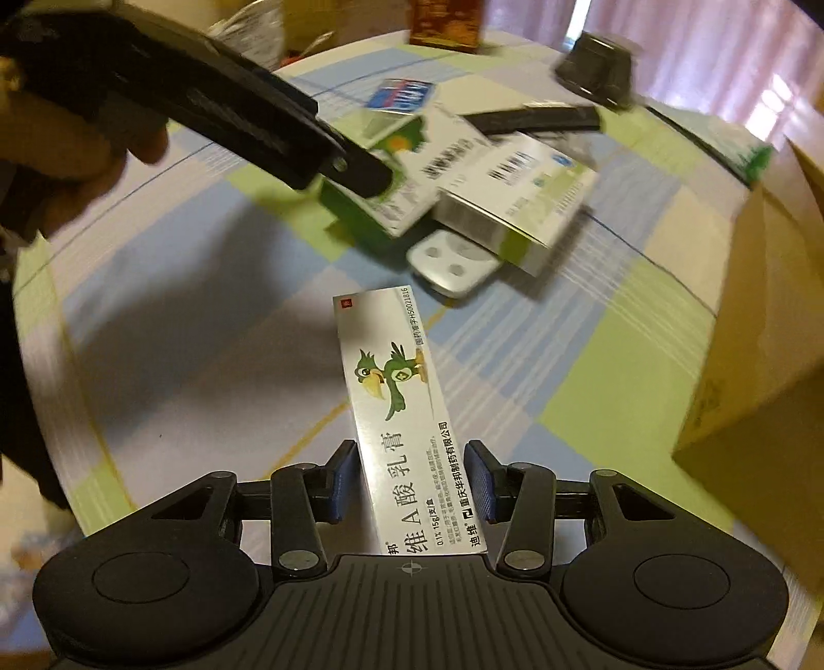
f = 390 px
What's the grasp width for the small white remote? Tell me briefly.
That'd be about 40 mm.
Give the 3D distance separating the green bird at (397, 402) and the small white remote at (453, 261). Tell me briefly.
It comes to 97 mm.
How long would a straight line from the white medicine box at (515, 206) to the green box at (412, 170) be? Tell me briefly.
That's roughly 63 mm.
